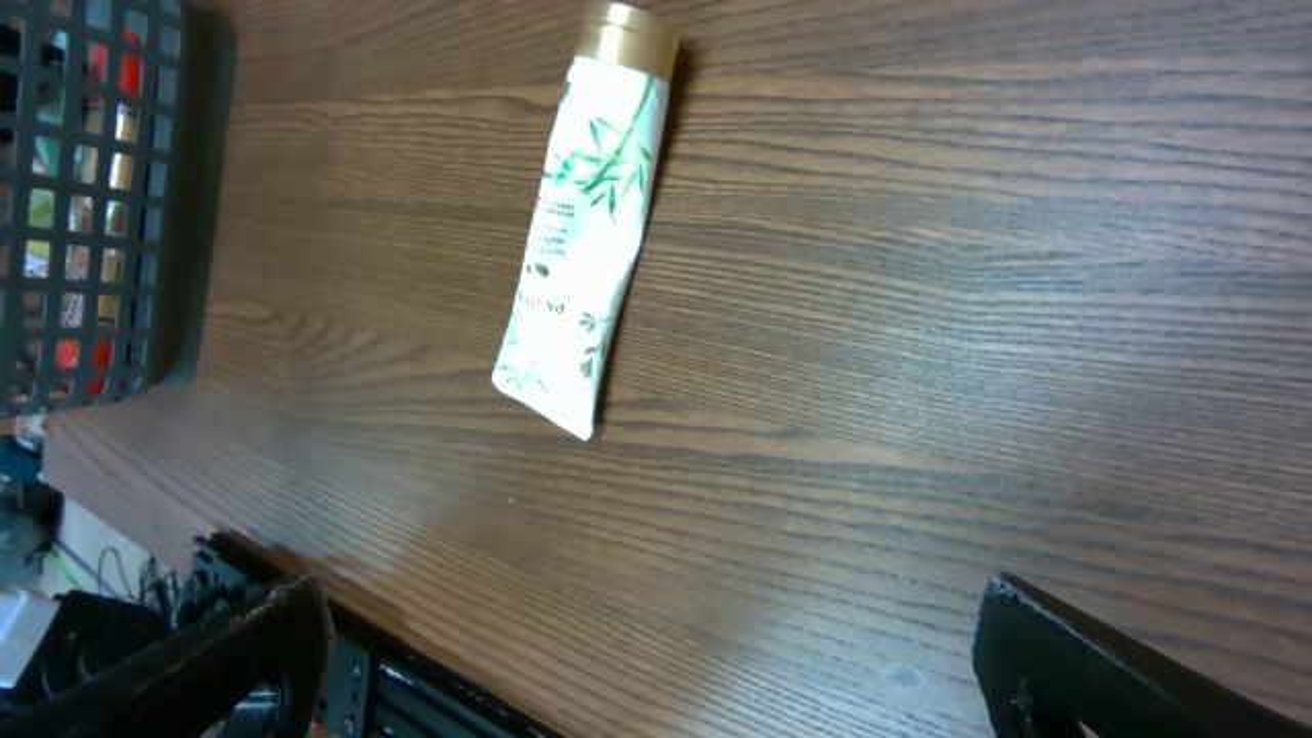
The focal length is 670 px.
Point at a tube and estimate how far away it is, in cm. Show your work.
Location: (599, 173)
Edges: (537, 206), (643, 232)
Size in the image = sqrt((643 - 537)**2 + (232 - 206)**2) = 109 px
True size ~ 5.5 cm
Distance from the camera = focal length * true size / size in the image = 670 * 5.5 / 109 = 33.8 cm
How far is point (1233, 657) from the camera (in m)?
0.23
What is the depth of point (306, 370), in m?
0.51
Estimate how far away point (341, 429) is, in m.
0.49
